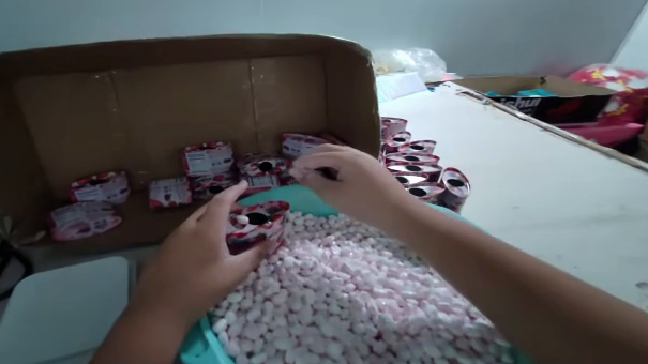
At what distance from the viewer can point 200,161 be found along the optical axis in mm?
568

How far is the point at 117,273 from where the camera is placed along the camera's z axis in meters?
0.388

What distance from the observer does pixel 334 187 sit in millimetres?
340

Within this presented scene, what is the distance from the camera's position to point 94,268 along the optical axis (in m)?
0.393

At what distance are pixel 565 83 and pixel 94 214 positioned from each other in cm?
182.1

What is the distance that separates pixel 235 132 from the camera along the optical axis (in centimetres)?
59.3

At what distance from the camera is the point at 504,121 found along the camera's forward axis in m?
0.923

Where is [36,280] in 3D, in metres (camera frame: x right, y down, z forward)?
(-0.332, 0.155, 0.374)

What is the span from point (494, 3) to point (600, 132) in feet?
2.346

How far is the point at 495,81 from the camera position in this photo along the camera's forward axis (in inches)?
59.88

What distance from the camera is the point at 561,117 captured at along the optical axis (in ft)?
4.401

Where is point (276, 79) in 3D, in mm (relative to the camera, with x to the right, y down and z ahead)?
(-83, -239, 563)

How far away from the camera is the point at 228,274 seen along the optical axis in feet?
0.992

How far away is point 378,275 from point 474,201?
0.307 m

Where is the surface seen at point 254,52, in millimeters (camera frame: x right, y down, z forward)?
(-116, -296, 531)
